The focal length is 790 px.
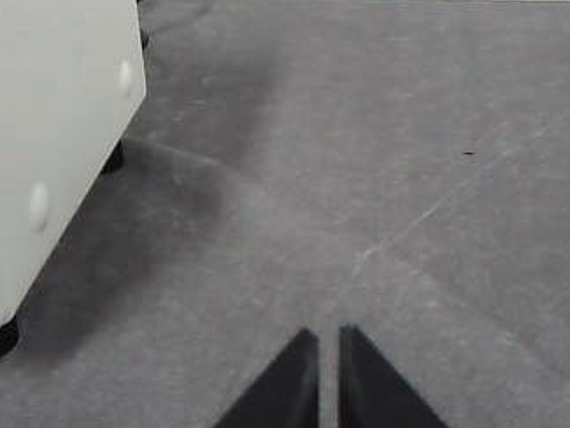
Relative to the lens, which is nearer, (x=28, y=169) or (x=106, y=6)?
(x=28, y=169)

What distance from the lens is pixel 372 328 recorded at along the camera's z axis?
1.074 feet

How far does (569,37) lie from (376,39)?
152mm

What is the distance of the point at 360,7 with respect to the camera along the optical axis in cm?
66.7

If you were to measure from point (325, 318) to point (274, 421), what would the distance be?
0.793ft

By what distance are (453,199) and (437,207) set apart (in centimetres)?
1.2

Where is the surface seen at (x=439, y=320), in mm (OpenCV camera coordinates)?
(65, 44, 331)

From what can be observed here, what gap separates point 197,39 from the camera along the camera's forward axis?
1.976ft

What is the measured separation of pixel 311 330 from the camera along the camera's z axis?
1.072ft

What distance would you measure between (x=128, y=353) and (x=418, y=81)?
303mm

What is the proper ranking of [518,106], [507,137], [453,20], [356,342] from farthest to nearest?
[453,20]
[518,106]
[507,137]
[356,342]

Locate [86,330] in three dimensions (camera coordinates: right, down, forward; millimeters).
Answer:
(-80, 47, 328)

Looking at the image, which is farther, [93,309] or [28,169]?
[93,309]

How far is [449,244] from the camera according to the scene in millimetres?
375

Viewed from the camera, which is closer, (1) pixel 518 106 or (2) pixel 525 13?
(1) pixel 518 106

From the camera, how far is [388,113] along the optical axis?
1.625 feet

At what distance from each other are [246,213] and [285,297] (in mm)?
68

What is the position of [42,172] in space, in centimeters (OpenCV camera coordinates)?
(-9.2, -1.6, 30.6)

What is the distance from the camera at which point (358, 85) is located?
0.530 metres

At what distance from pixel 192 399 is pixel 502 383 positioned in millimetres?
116

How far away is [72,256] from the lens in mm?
369

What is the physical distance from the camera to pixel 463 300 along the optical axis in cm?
34.2

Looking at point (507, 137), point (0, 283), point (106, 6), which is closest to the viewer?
point (0, 283)
